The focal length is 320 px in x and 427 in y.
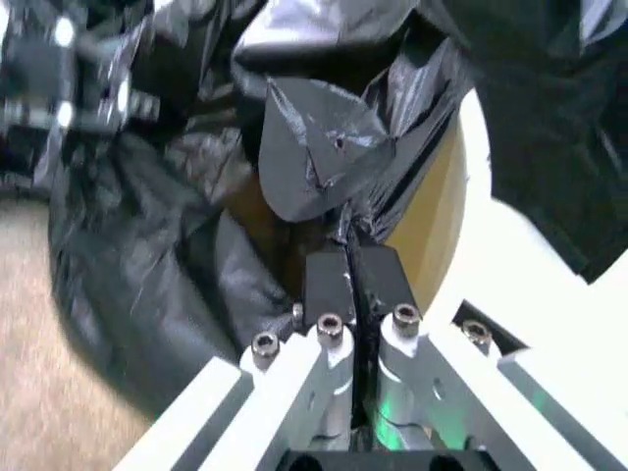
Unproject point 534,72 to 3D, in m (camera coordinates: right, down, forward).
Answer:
(0.239, -0.133, 0.333)

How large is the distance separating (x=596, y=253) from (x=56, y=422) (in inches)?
27.91

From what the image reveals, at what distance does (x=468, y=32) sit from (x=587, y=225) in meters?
0.22

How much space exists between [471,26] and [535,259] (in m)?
0.28

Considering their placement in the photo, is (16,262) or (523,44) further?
(16,262)

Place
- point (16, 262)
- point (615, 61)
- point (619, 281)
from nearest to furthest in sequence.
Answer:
1. point (615, 61)
2. point (619, 281)
3. point (16, 262)

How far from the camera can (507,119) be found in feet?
1.22

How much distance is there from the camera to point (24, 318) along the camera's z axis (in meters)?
0.50

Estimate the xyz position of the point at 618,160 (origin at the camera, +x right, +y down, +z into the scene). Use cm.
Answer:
(31.6, -6.0, 32.0)

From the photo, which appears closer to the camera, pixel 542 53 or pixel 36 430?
pixel 542 53

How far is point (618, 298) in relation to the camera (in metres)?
0.41

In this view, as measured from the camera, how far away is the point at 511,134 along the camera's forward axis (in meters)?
0.38

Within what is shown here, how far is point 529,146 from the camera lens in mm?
374

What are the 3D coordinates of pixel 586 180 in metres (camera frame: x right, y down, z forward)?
(0.307, -0.049, 0.347)

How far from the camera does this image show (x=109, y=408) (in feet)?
1.47

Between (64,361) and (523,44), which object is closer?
(523,44)

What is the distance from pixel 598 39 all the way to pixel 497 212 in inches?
8.40

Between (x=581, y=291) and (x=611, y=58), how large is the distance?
25.6 cm

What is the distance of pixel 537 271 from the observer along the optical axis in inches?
18.33

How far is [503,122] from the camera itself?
0.38m

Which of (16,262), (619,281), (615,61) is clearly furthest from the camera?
(16,262)

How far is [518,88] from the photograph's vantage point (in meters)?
0.35

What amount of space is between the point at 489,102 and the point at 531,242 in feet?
0.60
